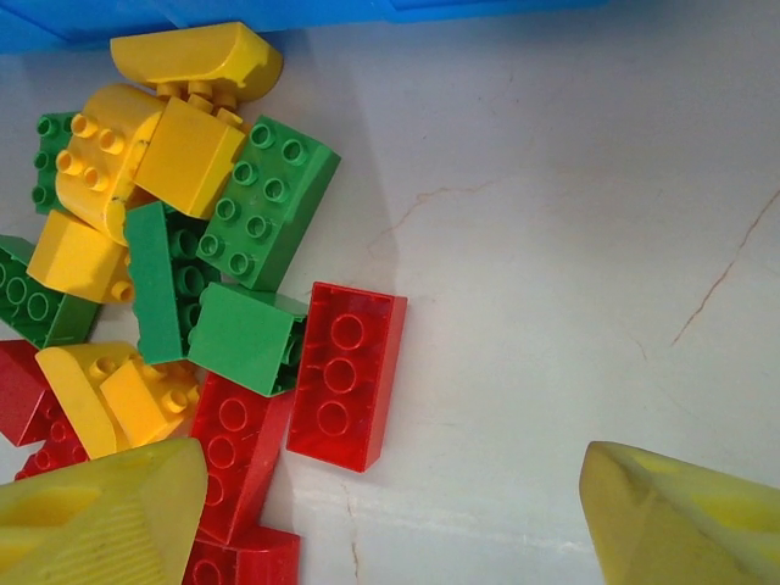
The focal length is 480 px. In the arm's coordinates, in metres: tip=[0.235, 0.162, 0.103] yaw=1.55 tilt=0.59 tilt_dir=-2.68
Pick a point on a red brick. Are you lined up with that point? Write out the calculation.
Red brick: at (347, 372)
Going straight down, the gripper lands at: (464, 393)
Offset right in the image ≈ -0.040 m
Offset up in the image ≈ 0.008 m
Image right, in the arm's axes = (cos(yaw), sin(yaw)) = (cos(1.55), sin(1.55)) = (0.021, 1.000)
Image up, in the arm's axes = (-sin(yaw), cos(yaw)) = (-1.000, 0.021)
Move = offset right × image right + offset up × image up = -0.040 × (0.021, 1.000) + 0.008 × (-1.000, 0.021) = (-0.009, -0.040) m
Goal = tip + move = (0.235, 0.162) + (-0.009, -0.040) = (0.226, 0.122) m
Distance to move = √((-0.009)² + (-0.040)²) = 0.041 m
Lined up (within 0.02 m)? 0.041 ≥ 0.02, so no
